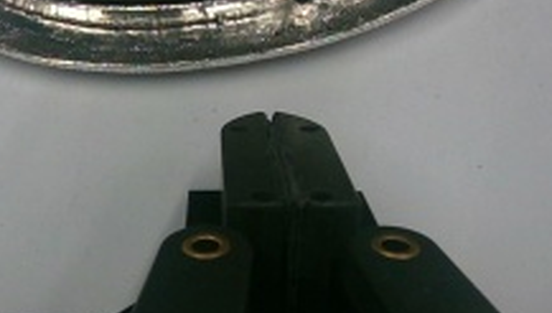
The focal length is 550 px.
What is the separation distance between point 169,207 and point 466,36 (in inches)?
3.24

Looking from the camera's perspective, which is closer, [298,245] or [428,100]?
[298,245]

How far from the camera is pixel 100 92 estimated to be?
0.13 metres

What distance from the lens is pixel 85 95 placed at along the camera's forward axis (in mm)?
127

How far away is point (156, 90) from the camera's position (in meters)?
0.13

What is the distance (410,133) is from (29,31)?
9.1cm

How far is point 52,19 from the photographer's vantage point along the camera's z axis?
0.13m

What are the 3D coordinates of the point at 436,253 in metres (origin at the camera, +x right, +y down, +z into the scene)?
(0.021, 0.013, 0.073)

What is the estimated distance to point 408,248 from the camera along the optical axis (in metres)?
0.07

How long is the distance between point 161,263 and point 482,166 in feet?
0.26

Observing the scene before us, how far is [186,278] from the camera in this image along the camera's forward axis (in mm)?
66

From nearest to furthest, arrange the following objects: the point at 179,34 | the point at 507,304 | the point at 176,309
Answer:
the point at 176,309, the point at 507,304, the point at 179,34

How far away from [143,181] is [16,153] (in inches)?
1.19

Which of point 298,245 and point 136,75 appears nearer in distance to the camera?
point 298,245

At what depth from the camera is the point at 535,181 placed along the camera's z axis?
120mm

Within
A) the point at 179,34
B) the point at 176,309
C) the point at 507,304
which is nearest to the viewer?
the point at 176,309

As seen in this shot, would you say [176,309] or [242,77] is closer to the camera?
[176,309]

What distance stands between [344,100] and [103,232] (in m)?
0.06

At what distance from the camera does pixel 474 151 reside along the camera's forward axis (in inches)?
4.85

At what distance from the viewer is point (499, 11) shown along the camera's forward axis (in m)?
0.14

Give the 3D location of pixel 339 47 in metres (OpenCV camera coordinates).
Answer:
(0.015, -0.026, 0.136)

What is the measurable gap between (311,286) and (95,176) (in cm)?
6.0

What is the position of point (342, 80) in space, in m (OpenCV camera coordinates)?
(0.015, -0.018, 0.131)
